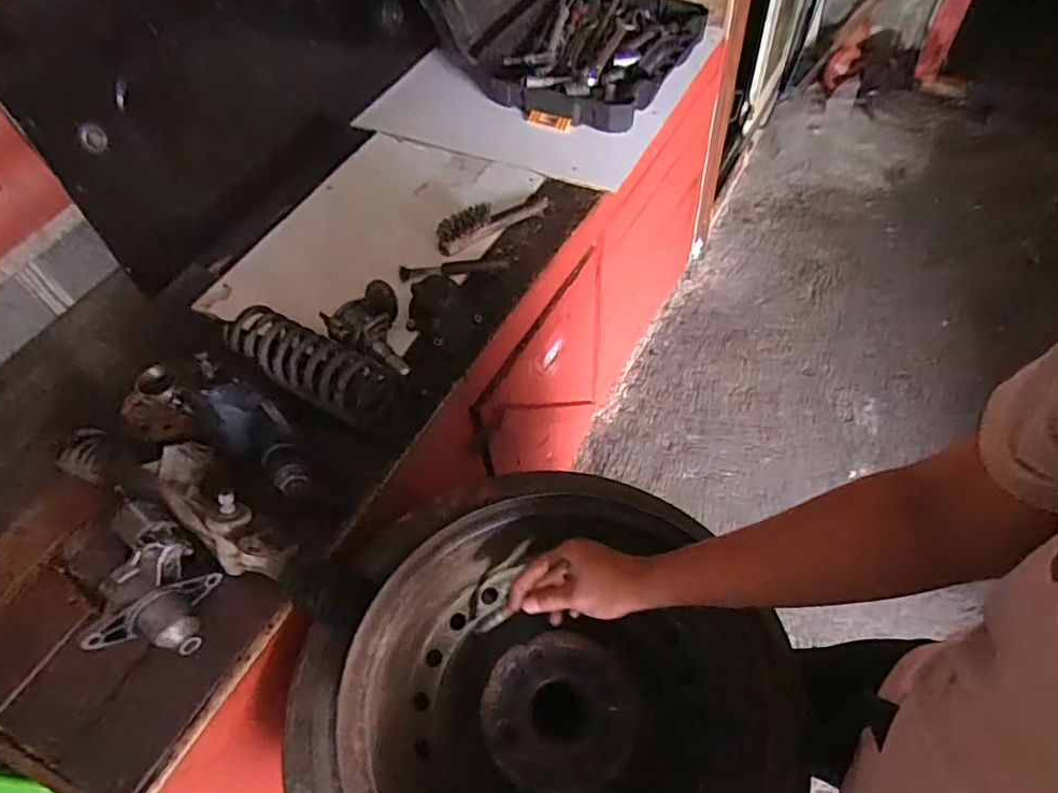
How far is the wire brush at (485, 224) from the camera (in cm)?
102.0
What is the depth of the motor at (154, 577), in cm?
68.7
